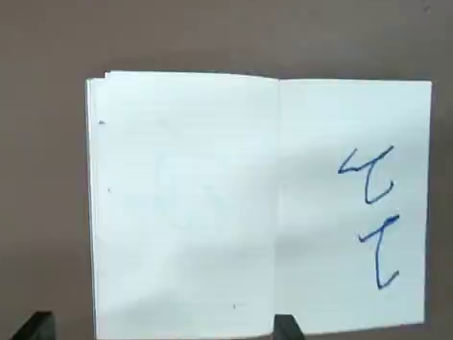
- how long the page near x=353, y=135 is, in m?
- approx. 0.211 m
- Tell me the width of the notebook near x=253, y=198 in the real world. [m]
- approx. 0.282 m
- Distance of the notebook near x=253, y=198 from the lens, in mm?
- approx. 302 mm
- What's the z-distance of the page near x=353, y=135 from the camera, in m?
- approx. 0.306 m
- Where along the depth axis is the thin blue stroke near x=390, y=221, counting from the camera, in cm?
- approx. 31.5 cm
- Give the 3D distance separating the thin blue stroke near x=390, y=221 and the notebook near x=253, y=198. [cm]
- approx. 12.1 cm
